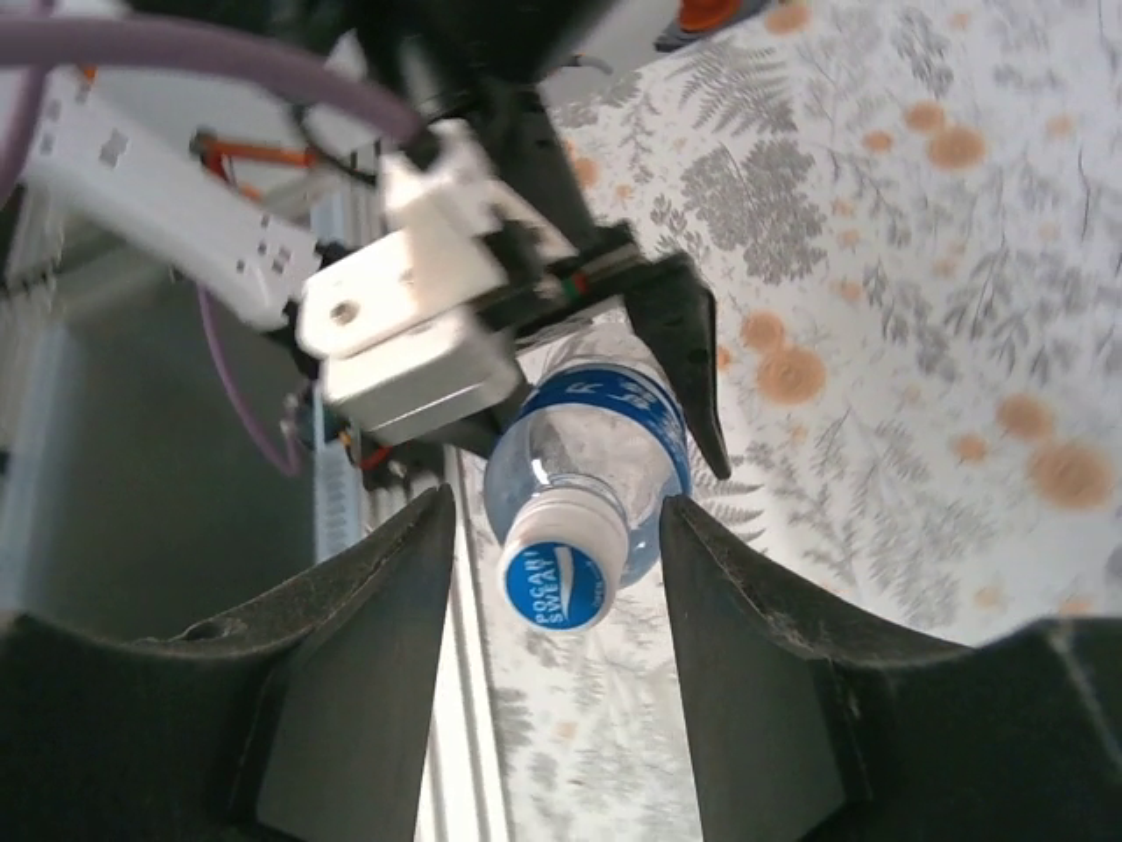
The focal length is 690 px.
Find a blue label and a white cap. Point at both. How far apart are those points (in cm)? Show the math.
Blue label: pixel (554, 586), depth ~ 16.6 cm
White cap: pixel (567, 544), depth ~ 16.3 cm
Offset across the image ~ 1.1 cm
Depth offset = 16.6 - 16.3 = 0.3 cm
Straight-line distance = sqrt(offset across the image**2 + depth offset**2) = sqrt(1.1**2 + 0.3**2) = 1.1 cm
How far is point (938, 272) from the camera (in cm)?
47.9
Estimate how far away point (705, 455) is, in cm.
27.5
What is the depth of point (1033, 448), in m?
0.413
